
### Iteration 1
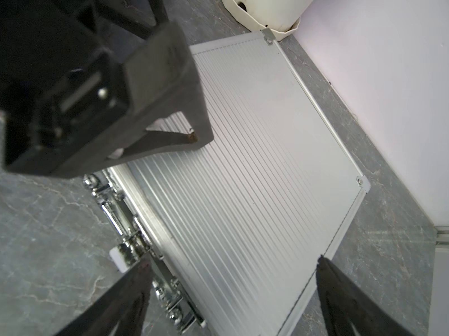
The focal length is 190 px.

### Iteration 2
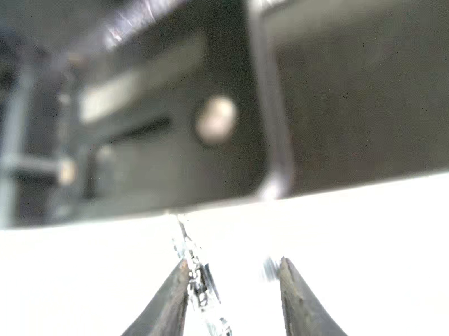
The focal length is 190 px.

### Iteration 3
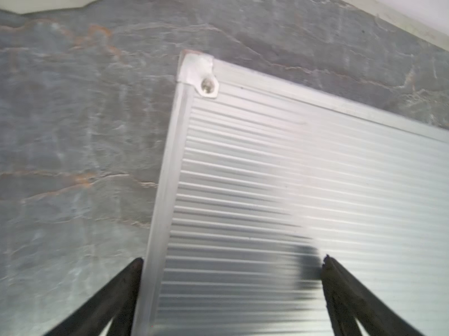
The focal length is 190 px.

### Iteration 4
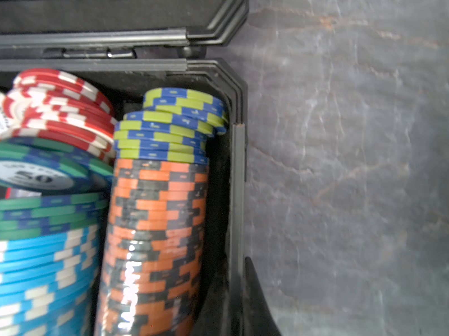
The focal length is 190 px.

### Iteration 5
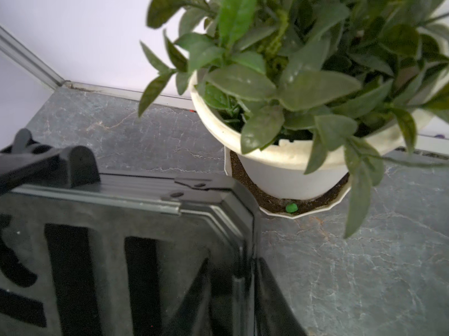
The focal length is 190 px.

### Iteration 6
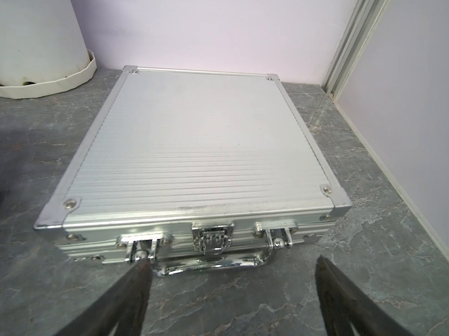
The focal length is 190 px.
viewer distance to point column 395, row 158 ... 11.3 in
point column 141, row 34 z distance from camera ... 14.5 in
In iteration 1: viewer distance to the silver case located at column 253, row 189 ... 7.4 in
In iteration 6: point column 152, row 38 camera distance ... 14.7 in
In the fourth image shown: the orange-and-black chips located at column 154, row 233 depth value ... 2.8 in
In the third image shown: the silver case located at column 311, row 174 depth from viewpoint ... 3.6 in
